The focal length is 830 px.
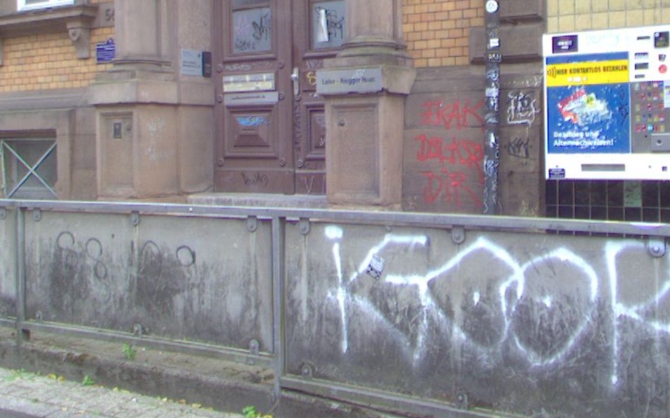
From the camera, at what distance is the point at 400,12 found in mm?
6903

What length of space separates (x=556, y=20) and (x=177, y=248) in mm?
3480

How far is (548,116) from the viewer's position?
19.8ft

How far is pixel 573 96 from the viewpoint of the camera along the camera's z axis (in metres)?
5.86

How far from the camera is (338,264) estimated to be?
4.07m

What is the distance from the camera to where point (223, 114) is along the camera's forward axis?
8.74m

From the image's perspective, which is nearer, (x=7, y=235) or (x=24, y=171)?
(x=7, y=235)

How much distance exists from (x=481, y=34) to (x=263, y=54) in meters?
2.66

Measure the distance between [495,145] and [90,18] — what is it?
4761mm

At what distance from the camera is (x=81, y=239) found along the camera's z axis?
201 inches

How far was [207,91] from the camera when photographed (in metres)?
8.61

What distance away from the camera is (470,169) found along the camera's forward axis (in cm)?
658

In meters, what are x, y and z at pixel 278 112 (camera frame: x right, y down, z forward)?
(-0.56, -0.94, 8.36)

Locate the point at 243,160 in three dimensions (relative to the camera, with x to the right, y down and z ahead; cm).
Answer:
(-94, -48, 866)

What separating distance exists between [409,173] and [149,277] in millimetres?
2690

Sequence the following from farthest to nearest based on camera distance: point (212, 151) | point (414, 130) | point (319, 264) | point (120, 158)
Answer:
point (212, 151) > point (120, 158) > point (414, 130) > point (319, 264)

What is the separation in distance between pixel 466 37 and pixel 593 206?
1684 mm

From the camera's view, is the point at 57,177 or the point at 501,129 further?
the point at 57,177

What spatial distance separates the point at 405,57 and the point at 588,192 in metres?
1.85

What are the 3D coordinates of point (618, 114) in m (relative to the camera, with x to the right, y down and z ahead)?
(1.97, -0.63, 5.69)

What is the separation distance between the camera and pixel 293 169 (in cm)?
830

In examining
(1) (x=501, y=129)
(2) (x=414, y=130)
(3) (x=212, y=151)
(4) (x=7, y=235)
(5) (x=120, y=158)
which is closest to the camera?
(4) (x=7, y=235)

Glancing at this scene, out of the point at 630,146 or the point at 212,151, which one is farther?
the point at 212,151
